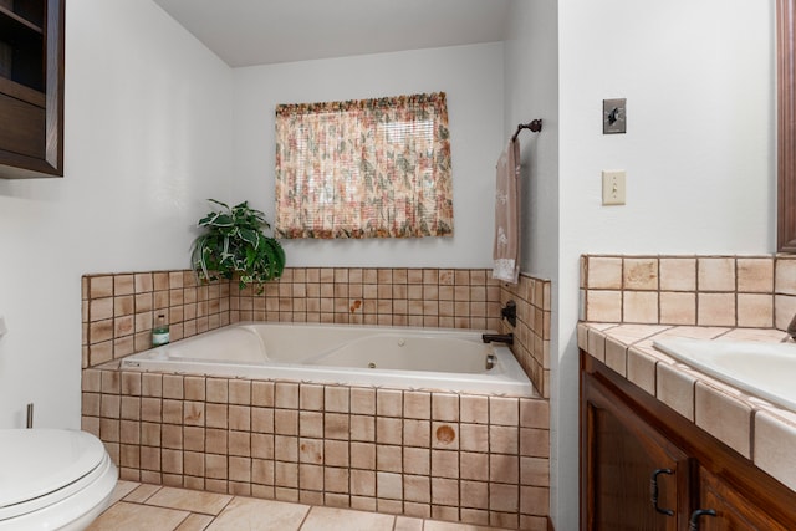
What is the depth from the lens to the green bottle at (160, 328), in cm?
198.7
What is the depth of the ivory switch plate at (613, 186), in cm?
117.5
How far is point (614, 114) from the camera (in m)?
1.173
